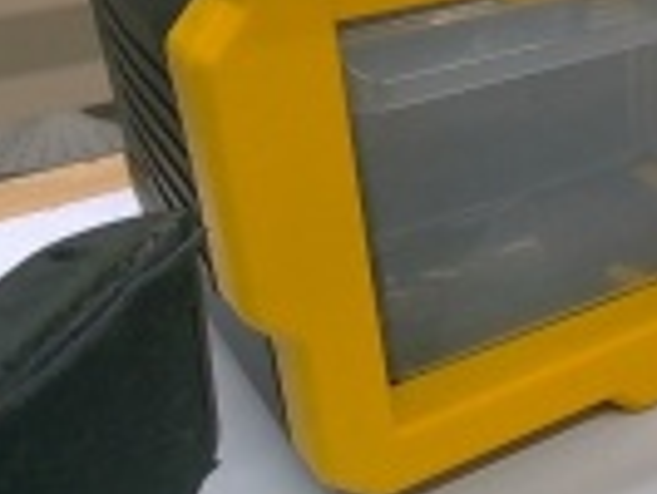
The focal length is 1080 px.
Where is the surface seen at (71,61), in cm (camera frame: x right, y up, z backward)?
(-30.0, 22.9, -141.8)

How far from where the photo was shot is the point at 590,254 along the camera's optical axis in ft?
0.813

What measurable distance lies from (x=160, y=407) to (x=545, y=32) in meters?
0.139

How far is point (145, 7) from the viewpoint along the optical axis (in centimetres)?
23.9

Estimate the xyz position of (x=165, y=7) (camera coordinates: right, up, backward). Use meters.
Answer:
(-0.030, 0.047, -0.222)

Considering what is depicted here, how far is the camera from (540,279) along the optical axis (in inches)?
9.62

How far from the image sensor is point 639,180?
0.804ft

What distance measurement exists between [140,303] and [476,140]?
0.479ft

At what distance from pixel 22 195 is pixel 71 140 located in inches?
38.70

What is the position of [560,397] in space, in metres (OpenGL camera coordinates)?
(0.052, -0.034, -0.238)

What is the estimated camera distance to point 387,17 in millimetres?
195

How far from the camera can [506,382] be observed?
23.3 centimetres

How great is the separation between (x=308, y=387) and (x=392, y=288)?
2.9 cm

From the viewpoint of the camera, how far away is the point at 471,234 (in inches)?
9.13

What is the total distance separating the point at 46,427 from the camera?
7.4 cm

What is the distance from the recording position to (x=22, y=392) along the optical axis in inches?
2.85
